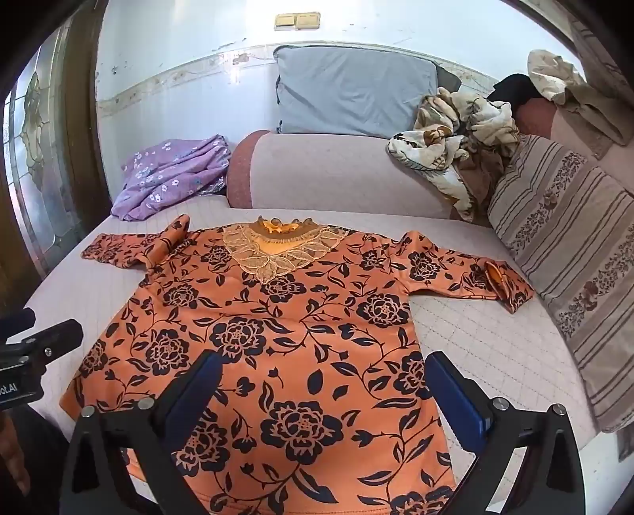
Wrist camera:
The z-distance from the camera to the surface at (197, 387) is 3.2 inches.
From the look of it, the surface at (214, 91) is 27.7 inches from the camera.
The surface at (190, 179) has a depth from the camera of 24.9 inches.
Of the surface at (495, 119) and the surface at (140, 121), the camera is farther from the surface at (140, 121).
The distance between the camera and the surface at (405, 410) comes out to 8.5 inches.
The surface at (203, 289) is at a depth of 14.4 inches.
